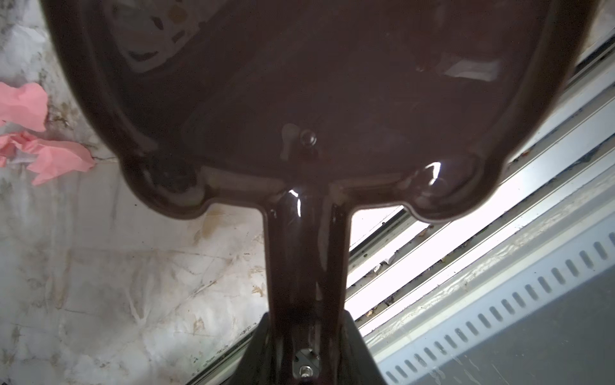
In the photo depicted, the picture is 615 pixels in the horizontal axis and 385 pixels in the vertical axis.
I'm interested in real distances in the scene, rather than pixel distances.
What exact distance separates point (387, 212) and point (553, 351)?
19.5 centimetres

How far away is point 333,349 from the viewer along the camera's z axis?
0.070 metres

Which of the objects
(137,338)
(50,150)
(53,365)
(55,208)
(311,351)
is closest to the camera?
(311,351)

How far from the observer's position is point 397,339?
0.671 feet

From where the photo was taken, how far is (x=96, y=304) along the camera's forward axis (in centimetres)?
23.0

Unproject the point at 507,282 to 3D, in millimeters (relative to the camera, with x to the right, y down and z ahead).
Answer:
(173, 62, 182)

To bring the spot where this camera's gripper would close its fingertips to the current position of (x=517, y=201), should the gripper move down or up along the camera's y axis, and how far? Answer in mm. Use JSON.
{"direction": "up", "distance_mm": 53}

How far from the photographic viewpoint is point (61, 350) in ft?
0.824

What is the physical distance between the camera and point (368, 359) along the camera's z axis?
58mm

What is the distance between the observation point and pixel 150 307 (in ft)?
0.736

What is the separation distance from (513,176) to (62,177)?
384mm

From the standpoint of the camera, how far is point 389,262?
0.625ft

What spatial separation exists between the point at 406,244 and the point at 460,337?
0.330 ft

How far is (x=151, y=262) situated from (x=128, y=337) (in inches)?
3.87

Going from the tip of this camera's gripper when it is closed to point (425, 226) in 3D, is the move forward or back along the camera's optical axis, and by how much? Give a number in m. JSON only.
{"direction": "forward", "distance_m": 0.086}

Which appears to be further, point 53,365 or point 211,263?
point 53,365

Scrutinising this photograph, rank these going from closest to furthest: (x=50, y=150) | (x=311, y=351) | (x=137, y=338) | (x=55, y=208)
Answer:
(x=311, y=351), (x=50, y=150), (x=55, y=208), (x=137, y=338)

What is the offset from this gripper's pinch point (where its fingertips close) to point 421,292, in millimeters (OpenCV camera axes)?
(107, 24, 100)

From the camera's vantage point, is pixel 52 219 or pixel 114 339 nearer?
pixel 52 219

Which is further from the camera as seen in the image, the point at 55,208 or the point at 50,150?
the point at 55,208

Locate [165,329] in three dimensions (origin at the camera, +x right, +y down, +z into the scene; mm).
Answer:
(-148, 125, 230)

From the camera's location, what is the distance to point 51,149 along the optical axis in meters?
0.175

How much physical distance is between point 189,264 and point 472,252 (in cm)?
25.4

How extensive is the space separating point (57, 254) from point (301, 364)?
0.964 feet

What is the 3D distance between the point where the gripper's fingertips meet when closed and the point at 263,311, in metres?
0.135

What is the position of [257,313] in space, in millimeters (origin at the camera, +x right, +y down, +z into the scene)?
(-46, 101, 214)

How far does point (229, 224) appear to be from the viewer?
194 mm
